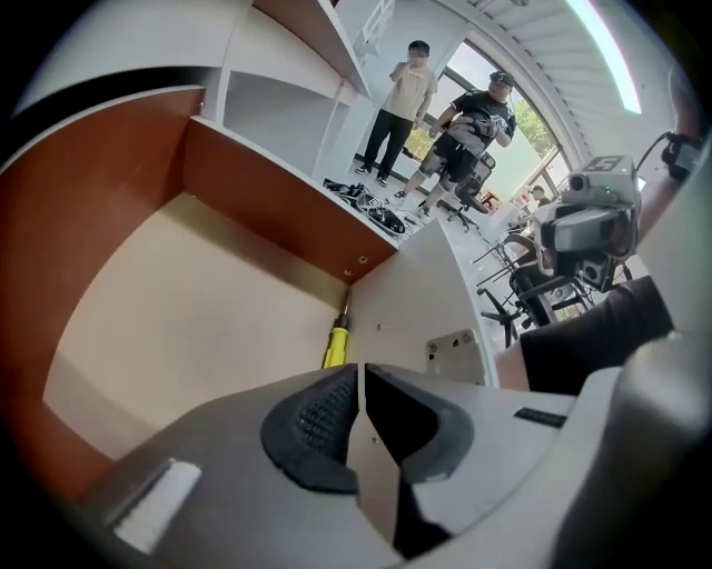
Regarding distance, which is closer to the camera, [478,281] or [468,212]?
[478,281]

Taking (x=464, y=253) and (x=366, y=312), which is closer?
(x=366, y=312)

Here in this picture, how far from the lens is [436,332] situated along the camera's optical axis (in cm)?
11.2

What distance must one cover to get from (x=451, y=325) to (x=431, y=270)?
0.182 ft

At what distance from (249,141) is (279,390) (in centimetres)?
20.2

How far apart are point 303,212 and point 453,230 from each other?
2.493 m

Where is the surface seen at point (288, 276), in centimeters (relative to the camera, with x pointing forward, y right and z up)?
(19.3, -8.5, 0.8)

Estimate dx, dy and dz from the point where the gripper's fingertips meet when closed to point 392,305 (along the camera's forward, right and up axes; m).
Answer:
(0.054, 0.025, 0.031)

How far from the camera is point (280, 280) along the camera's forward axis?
184mm

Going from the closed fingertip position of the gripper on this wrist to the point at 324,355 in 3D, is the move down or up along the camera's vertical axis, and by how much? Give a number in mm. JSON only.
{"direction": "down", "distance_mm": 27}

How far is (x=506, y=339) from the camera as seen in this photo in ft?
4.265

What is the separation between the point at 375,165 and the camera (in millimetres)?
2113

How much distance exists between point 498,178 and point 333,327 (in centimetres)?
400.0

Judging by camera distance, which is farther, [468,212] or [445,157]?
[468,212]

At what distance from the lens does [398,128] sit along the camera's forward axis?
1532mm

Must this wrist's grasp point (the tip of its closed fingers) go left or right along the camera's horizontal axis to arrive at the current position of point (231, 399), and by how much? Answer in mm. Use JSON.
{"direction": "left", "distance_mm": 64}

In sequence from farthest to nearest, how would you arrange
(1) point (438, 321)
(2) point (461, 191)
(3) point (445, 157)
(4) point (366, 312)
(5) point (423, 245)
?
(2) point (461, 191), (3) point (445, 157), (4) point (366, 312), (5) point (423, 245), (1) point (438, 321)

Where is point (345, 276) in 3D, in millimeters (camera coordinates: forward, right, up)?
(235, -19, 9)

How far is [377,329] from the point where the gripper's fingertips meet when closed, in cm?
5.4

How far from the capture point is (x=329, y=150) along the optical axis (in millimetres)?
754

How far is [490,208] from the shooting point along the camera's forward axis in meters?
2.745

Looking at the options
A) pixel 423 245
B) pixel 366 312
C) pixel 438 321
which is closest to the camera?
pixel 438 321

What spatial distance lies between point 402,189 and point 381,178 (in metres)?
0.377

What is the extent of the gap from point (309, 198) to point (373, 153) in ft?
7.709

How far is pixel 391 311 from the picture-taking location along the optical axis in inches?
6.31

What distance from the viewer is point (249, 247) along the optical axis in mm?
175

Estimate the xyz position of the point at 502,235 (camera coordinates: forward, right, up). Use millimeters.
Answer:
(2632, 2782, 929)
